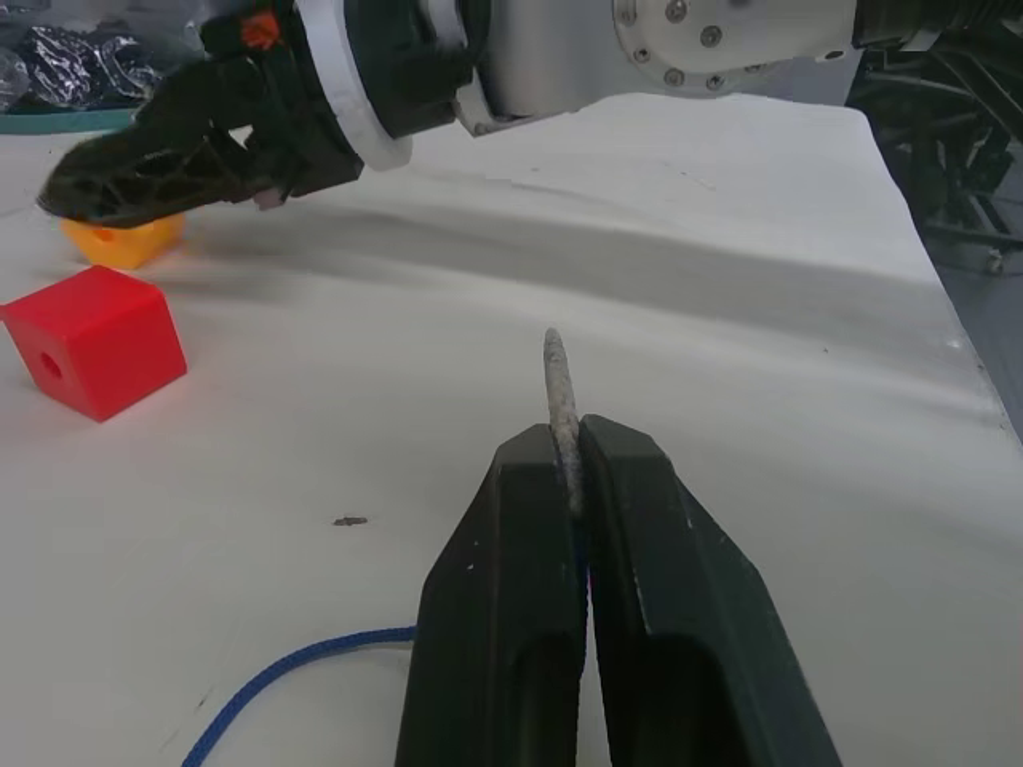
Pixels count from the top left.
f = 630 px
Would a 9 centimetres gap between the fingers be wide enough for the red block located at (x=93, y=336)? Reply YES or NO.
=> YES
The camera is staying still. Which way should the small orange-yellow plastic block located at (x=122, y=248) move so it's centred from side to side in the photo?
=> right
